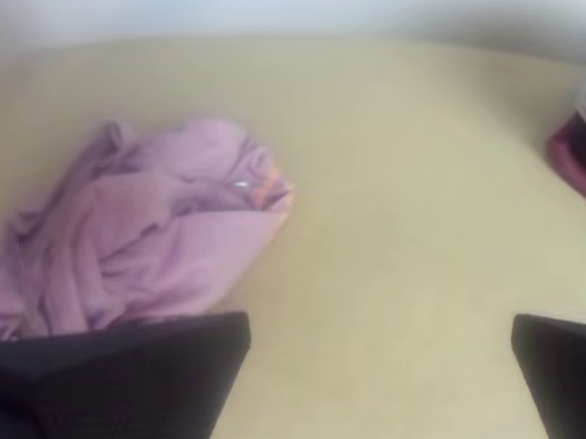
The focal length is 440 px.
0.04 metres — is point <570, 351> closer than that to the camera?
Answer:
no
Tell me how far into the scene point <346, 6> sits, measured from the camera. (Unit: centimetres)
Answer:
Approximately 58.7 centimetres.
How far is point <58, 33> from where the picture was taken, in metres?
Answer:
Somewhere near 0.862 metres.
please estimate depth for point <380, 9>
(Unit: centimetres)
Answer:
Point <380, 9> sits about 57.1 centimetres away.
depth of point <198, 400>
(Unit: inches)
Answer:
Looks like 3.4 inches.
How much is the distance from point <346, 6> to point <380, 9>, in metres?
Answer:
Roughly 0.052 metres in a straight line.
